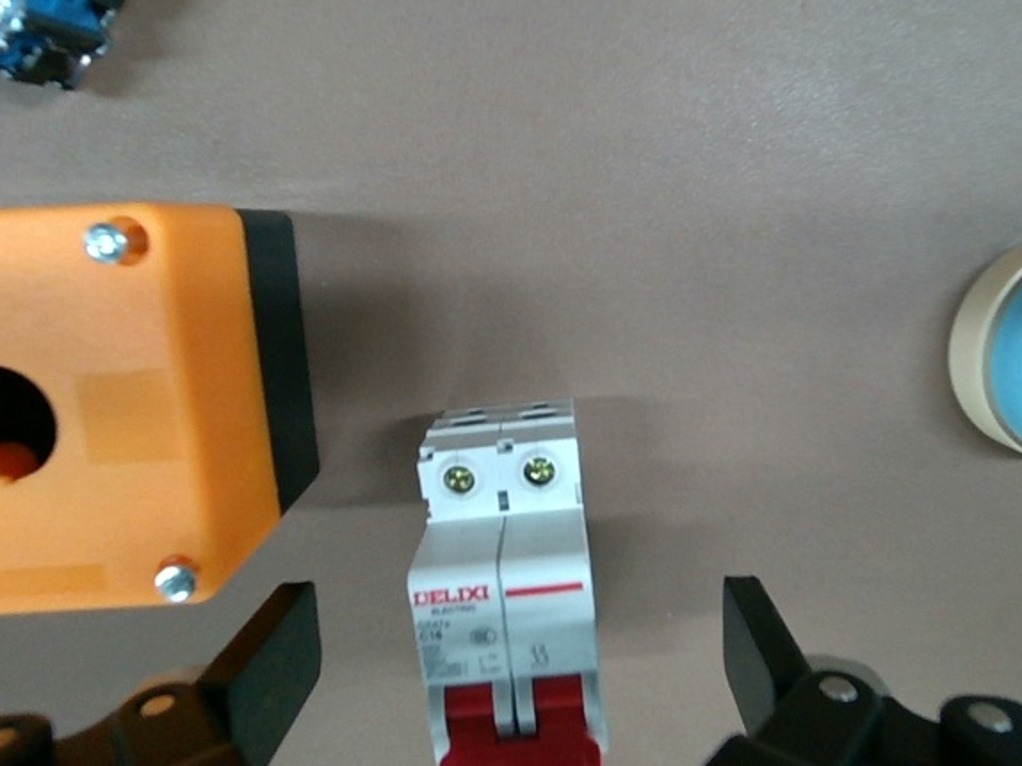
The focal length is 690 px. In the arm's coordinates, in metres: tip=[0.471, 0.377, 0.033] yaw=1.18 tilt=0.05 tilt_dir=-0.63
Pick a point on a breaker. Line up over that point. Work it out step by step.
Breaker: at (510, 599)
Spot straight below the gripper: (521, 592)
Gap right in the picture ≈ 0.000 m
Gap up in the picture ≈ 0.015 m
Picture right, in the arm's axes = (cos(yaw), sin(yaw)) = (cos(1.18), sin(1.18)) = (0.381, 0.925)
Picture up, in the arm's axes = (-sin(yaw), cos(yaw)) = (-0.925, 0.381)
Move = gap right × picture right + gap up × picture up = 0.000 × (0.381, 0.925) + 0.015 × (-0.925, 0.381) = (-0.014, 0.006) m
Target = tip + move = (0.471, 0.377) + (-0.014, 0.006) = (0.457, 0.383) m
Distance to move = √((-0.014)² + 0.006²) = 0.015 m
Lined up already (within 0.02 m)? 0.015 < 0.02, so yes
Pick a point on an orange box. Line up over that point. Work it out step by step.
Orange box: at (127, 412)
Spot straight below the gripper: (521, 592)
Gap right in the picture ≈ -0.068 m
Gap up in the picture ≈ 0.053 m
Picture right, in the arm's axes = (cos(yaw), sin(yaw)) = (cos(1.18), sin(1.18)) = (0.381, 0.925)
Picture up, in the arm's axes = (-sin(yaw), cos(yaw)) = (-0.925, 0.381)
Move = gap right × picture right + gap up × picture up = -0.068 × (0.381, 0.925) + 0.053 × (-0.925, 0.381) = (-0.075, -0.043) m
Target = tip + move = (0.471, 0.377) + (-0.075, -0.043) = (0.396, 0.334) m
Distance to move = √((-0.075)² + (-0.043)²) = 0.086 m
Lined up already (within 0.02 m)? 0.086 ≥ 0.02, so no
